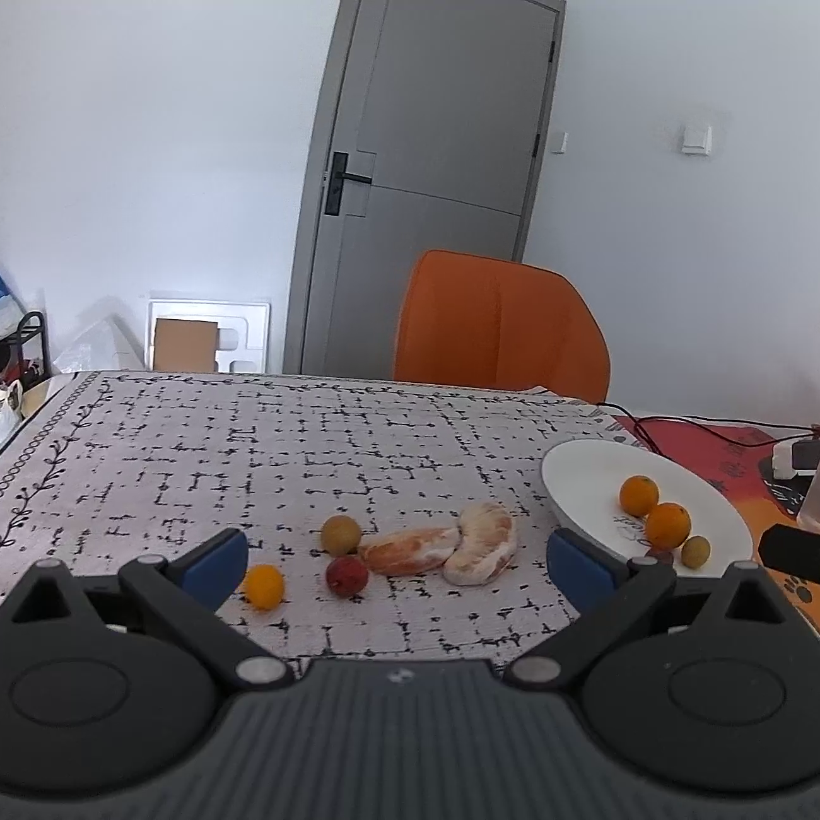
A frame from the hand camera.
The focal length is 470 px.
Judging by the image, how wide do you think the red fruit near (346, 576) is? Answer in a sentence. It measures about 2.6 cm.
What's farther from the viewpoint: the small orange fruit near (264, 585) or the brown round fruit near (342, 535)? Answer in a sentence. That's the brown round fruit.
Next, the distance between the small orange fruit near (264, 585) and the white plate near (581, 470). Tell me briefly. Close to 29.7 cm.
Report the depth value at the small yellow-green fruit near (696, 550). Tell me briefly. Approximately 31.2 cm.
